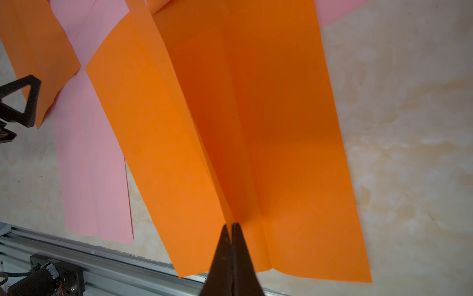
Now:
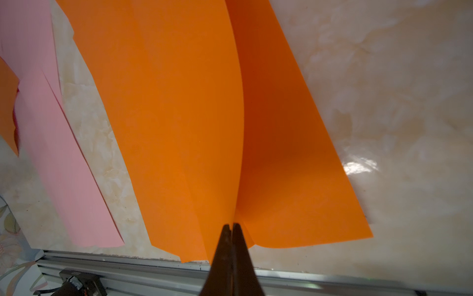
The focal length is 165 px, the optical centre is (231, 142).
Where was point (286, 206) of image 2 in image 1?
[309, 242]
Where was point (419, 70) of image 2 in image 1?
[419, 177]
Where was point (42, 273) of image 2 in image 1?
[0, 252]
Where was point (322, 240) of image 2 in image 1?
[331, 276]
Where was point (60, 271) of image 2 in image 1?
[32, 254]
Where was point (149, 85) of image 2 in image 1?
[221, 120]
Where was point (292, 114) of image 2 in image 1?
[332, 178]
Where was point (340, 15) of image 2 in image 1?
[378, 129]
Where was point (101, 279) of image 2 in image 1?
[84, 272]
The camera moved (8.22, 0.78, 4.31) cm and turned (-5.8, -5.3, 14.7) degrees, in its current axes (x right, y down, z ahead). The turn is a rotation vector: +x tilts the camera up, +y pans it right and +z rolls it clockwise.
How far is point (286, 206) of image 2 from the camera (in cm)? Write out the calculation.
In image 1: (309, 242)
Lens distortion: small, but non-square pixels can throw off triangulation
Depth ≈ 14.7 cm
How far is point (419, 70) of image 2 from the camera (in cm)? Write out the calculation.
In image 1: (419, 177)
Lens distortion: small, but non-square pixels can throw off triangulation
Depth ≈ 9.7 cm
